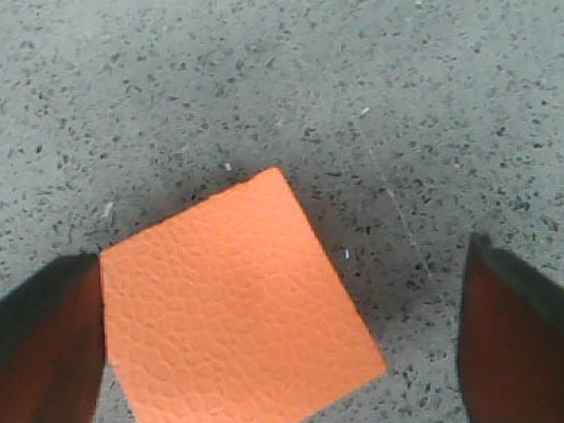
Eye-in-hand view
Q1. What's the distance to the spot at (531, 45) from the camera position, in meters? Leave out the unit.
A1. 0.267

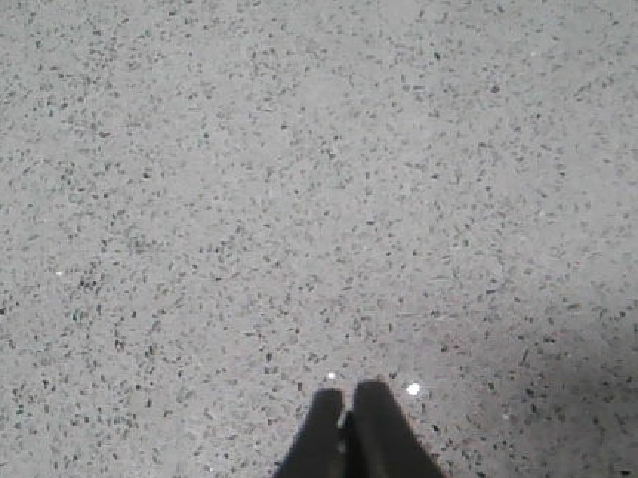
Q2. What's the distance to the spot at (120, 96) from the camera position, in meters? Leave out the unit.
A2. 0.296

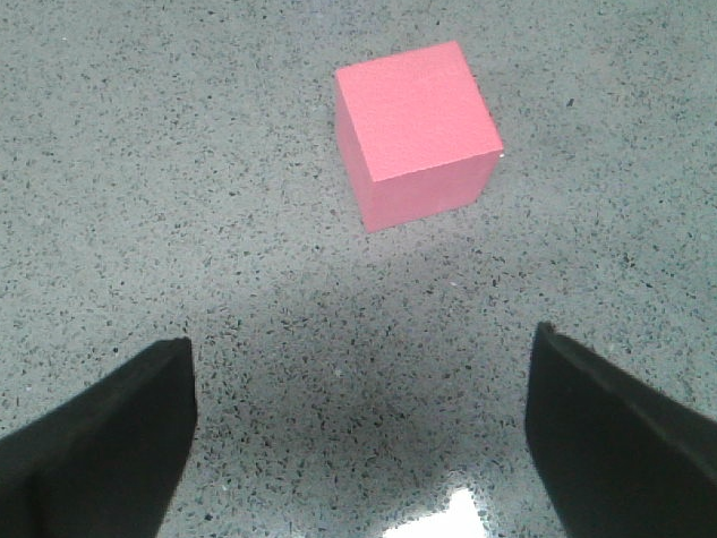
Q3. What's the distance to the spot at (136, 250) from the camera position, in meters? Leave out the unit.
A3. 0.278

